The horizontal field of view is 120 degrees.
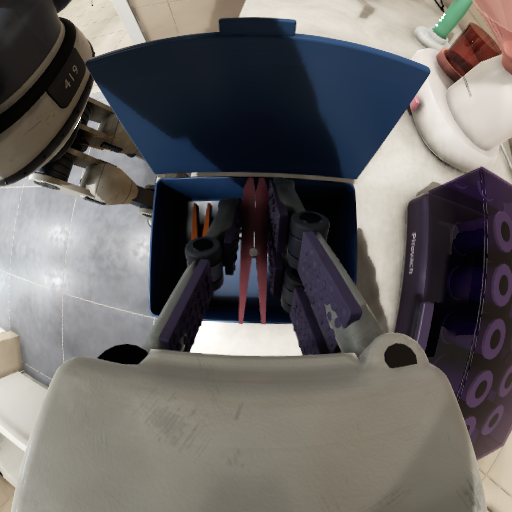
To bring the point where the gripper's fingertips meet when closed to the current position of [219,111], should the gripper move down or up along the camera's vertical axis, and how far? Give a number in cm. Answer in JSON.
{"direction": "up", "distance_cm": 6.1}

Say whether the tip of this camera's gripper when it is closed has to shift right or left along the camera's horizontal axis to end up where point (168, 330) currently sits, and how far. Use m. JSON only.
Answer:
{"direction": "left", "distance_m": 0.024}

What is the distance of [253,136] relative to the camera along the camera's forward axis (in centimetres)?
13.5

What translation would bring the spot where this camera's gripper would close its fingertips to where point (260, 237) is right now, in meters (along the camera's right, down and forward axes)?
(0.003, 0.005, 0.016)

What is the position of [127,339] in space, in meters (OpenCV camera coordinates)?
(-0.640, 0.416, 1.055)

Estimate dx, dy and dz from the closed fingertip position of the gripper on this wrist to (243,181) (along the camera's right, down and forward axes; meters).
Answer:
(-0.009, -0.043, 0.056)

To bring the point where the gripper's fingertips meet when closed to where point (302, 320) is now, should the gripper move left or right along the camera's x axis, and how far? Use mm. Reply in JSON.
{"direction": "right", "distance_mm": 18}

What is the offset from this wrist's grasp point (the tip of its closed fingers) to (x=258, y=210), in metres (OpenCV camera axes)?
(0.002, -0.012, 0.017)

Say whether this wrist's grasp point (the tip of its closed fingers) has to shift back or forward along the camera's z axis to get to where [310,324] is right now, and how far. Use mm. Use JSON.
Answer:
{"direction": "back", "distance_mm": 47}

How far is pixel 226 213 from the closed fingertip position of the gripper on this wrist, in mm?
18

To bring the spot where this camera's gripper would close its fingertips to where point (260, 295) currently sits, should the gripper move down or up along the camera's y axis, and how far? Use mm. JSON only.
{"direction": "down", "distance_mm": 39}

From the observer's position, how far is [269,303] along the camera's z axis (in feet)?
0.762

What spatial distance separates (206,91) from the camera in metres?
0.099

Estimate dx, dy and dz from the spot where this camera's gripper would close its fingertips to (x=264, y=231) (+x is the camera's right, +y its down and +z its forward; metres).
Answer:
(0.006, 0.001, 0.016)

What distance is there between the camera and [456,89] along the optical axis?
172mm

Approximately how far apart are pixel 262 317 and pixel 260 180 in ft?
0.275

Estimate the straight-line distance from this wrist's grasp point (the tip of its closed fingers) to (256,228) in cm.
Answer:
1.6

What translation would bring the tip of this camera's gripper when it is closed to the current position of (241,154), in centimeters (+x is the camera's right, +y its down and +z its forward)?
(-0.9, -5.2, 2.4)
